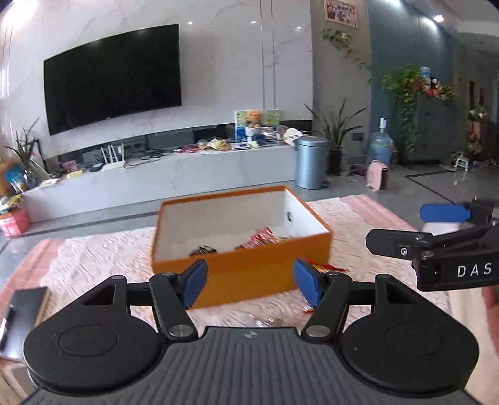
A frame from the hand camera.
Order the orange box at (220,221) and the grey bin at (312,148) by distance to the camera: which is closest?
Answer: the orange box
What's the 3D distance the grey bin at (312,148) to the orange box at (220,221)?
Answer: 132.6cm
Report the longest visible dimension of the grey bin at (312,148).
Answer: 42.2cm
